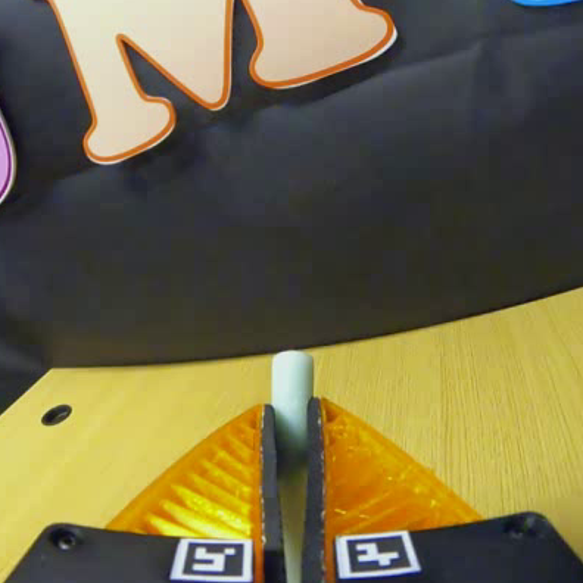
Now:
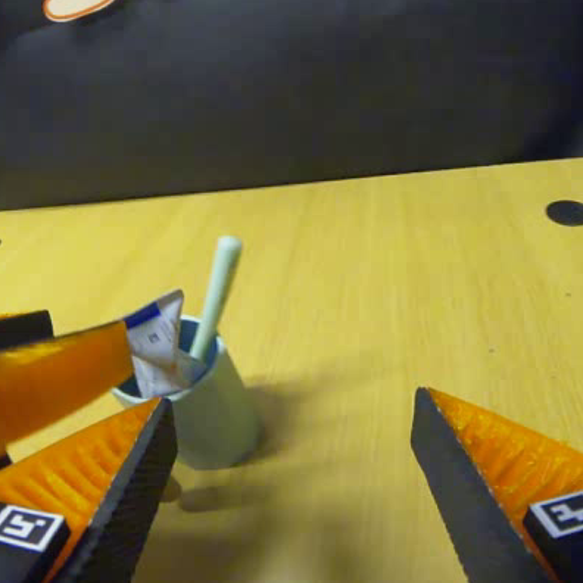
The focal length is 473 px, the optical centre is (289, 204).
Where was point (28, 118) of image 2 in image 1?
[85, 272]
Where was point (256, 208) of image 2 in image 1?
[381, 366]
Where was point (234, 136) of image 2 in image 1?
[345, 282]
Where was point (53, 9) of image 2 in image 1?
[95, 148]
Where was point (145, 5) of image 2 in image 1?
[210, 135]
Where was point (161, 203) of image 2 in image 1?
[262, 364]
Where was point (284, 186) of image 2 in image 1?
[410, 331]
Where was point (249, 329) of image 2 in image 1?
hidden
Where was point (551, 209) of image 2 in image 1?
out of view
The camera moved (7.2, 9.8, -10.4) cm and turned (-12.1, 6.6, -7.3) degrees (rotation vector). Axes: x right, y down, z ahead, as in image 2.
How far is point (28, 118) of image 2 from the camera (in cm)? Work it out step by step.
Same point in image 1: (85, 272)
Lens distortion: too large to triangulate
Estimated depth ≈ 66.7 cm
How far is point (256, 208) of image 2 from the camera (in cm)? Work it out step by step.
Same point in image 1: (381, 366)
Lens distortion: too large to triangulate
Estimated depth ≈ 63.2 cm
